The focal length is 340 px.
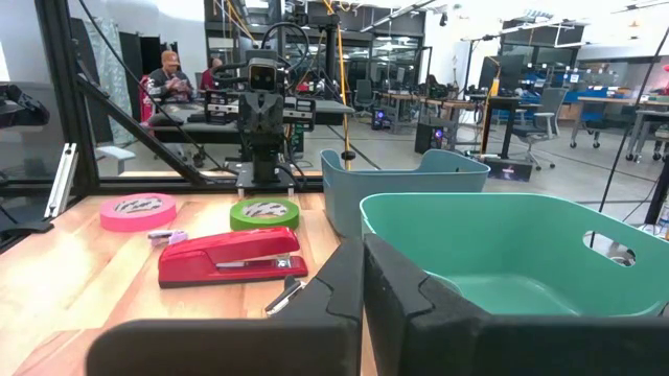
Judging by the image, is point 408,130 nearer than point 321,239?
No

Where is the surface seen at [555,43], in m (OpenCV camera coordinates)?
(3.717, -2.437, 5.563)

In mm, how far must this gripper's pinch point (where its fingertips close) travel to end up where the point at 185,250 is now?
354

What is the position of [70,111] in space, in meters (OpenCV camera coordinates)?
(-0.491, -0.149, 0.631)

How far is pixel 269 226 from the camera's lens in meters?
0.545

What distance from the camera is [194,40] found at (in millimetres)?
5211

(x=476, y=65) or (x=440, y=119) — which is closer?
(x=440, y=119)

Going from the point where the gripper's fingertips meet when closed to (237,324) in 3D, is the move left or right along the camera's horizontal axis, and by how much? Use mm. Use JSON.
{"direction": "left", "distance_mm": 20}

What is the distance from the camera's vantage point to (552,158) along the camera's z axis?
5.245 m

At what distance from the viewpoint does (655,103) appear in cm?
459.8

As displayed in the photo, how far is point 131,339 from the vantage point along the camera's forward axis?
35mm

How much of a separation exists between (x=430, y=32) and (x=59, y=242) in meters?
6.326

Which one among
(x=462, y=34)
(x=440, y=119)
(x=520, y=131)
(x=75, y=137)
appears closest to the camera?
(x=75, y=137)

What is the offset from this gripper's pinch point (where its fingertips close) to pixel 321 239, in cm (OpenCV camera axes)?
(-2.7, 6.2, 44.1)

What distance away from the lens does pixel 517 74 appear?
170.15 inches

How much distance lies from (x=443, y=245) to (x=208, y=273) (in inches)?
11.72

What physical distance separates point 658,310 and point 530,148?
6040 mm

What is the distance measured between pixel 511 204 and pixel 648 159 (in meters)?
6.886

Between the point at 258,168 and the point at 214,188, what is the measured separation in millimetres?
103

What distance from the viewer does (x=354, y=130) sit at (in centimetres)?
676.7

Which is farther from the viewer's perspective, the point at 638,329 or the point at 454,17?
the point at 454,17

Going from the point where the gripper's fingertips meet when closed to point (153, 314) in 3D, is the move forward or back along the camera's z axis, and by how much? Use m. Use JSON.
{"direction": "forward", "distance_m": 0.252}

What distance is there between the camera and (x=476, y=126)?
509.0 cm

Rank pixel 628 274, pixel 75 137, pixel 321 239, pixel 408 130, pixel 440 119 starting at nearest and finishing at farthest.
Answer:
pixel 628 274 → pixel 321 239 → pixel 75 137 → pixel 440 119 → pixel 408 130

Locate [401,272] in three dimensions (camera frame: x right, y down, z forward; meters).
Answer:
(0.016, 0.019, 0.076)

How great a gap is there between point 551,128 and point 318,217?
5406 mm

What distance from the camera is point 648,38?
5.108m
